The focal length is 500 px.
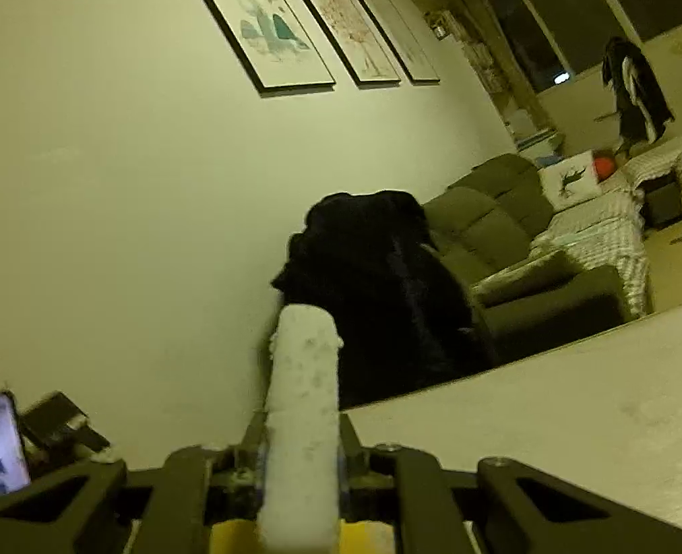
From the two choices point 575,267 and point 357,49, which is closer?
point 575,267

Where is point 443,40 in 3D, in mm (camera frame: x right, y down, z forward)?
(799, -1795, 3480)

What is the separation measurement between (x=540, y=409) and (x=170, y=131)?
1.150 meters

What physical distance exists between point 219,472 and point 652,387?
0.260 m

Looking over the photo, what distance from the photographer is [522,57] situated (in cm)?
440.9

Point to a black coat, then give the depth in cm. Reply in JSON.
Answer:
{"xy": [377, 284], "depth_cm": 100.5}

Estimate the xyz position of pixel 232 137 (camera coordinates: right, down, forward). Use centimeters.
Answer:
(-30.0, -39.5, 135.5)

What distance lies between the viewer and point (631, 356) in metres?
0.287

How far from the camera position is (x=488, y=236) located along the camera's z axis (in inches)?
74.10

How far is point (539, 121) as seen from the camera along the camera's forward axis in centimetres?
443.8

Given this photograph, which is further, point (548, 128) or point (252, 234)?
point (548, 128)

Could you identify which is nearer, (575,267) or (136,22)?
(575,267)

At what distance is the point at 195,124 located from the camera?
4.163 feet

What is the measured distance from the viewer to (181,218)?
1.134 m

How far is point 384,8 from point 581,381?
9.867 ft

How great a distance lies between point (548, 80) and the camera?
437.4 centimetres

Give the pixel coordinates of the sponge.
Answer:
[303,426]

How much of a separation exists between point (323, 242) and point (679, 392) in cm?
89.2

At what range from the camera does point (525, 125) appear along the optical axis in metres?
4.371
